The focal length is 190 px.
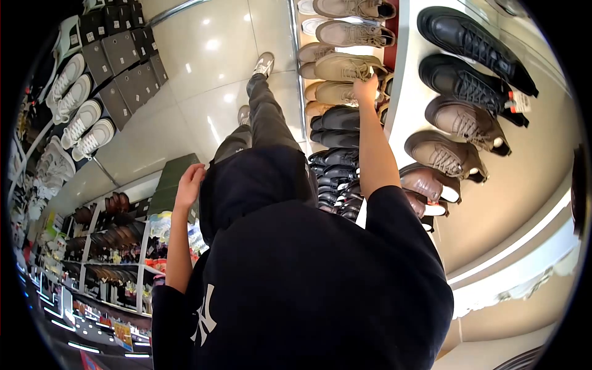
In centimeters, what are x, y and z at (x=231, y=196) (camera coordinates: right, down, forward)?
(-15.5, 1.3, 42.5)

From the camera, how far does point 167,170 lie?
1.243 metres

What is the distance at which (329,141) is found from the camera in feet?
2.684

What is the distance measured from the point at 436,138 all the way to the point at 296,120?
1.073m

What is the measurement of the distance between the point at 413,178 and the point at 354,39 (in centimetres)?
49.4

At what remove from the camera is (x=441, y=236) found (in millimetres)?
737

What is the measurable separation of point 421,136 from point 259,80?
0.823 metres

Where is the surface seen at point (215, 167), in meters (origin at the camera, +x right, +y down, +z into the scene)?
(-0.247, -0.072, 0.528)

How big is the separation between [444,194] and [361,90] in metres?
0.418

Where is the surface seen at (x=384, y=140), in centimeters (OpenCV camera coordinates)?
(19.7, -11.7, 38.7)

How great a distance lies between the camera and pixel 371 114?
1.389 ft

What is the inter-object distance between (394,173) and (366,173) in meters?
0.060

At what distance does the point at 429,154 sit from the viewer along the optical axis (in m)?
0.403

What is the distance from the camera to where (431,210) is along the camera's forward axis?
0.532m

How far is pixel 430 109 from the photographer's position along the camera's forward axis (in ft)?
1.109

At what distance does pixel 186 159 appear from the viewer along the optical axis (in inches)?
50.39

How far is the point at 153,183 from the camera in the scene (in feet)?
3.815

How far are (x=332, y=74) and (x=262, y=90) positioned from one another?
42.0 centimetres
